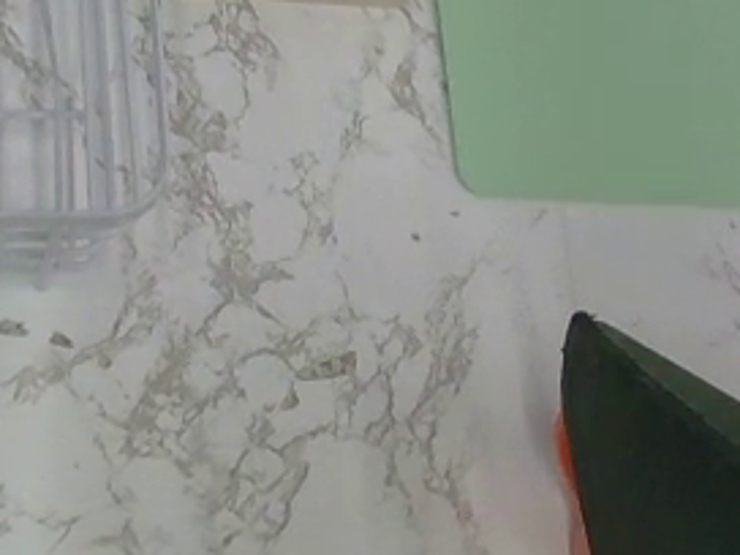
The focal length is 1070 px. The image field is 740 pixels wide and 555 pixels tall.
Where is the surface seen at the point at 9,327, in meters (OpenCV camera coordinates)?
(-0.137, 0.019, 0.397)

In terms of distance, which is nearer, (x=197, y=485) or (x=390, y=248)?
(x=197, y=485)

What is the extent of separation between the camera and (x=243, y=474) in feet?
1.336

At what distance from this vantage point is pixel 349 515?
0.415m

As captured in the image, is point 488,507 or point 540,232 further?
point 540,232

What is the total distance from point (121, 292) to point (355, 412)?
10.4 centimetres

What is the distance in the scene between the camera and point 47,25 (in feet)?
1.442

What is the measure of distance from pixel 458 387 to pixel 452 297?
3.9 cm

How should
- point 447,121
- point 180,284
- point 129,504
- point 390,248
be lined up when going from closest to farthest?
point 129,504 → point 180,284 → point 390,248 → point 447,121

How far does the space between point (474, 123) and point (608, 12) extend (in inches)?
4.10

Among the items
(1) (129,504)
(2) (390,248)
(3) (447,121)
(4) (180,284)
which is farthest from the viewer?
(3) (447,121)

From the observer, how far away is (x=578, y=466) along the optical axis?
0.147 metres

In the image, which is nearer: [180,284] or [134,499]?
[134,499]

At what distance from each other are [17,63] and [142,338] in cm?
13.0

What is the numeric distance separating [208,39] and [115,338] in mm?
143

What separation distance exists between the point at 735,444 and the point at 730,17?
503mm

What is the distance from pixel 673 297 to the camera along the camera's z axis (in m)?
0.492

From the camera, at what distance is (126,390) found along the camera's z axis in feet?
1.324

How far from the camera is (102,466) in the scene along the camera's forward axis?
0.392 meters

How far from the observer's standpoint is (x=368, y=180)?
1.525ft

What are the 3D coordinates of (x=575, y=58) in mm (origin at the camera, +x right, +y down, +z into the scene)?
(98, -106, 520)

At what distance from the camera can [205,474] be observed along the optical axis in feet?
1.321

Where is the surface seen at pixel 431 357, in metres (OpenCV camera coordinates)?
(0.024, 0.033, 0.447)
